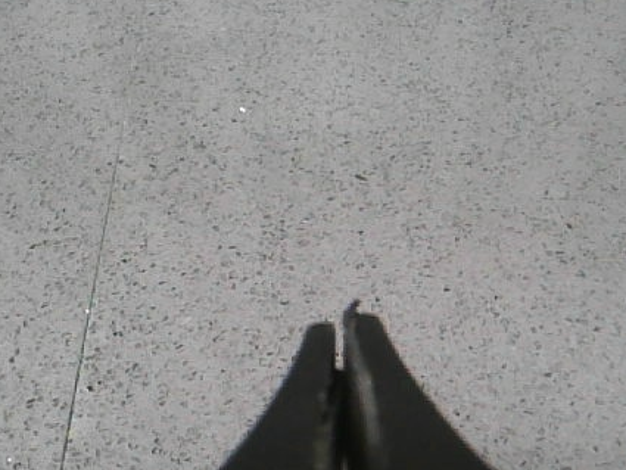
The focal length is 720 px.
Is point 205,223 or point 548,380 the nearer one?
point 548,380

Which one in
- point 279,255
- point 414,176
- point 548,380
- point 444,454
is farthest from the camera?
point 414,176

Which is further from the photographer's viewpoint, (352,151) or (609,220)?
(352,151)

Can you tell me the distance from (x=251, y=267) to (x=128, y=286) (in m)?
0.055

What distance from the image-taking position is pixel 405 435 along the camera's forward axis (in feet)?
0.266

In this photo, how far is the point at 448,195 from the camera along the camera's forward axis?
35.1cm

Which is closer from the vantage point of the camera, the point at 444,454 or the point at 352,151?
the point at 444,454

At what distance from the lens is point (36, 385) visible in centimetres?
30.4

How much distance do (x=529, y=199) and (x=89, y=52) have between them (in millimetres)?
269

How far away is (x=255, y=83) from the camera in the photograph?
1.338 feet

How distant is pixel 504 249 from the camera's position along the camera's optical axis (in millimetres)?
330

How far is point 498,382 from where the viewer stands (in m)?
0.293

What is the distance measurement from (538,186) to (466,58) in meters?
0.101

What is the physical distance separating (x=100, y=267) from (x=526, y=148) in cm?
21.6

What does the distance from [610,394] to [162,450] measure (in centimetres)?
17.4

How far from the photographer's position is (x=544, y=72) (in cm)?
40.0

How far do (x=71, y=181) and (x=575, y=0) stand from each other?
0.315 meters

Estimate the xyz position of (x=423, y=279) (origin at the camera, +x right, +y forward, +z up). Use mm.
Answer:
(49, 323, -19)

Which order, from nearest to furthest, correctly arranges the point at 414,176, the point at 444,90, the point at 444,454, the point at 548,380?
the point at 444,454
the point at 548,380
the point at 414,176
the point at 444,90

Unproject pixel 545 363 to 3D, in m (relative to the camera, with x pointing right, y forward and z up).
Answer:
(0.094, 0.297, -0.051)

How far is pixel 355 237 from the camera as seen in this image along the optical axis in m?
0.339

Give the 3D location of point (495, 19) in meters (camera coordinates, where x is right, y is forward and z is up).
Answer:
(0.111, 0.431, 0.131)

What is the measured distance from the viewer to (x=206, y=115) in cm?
39.4
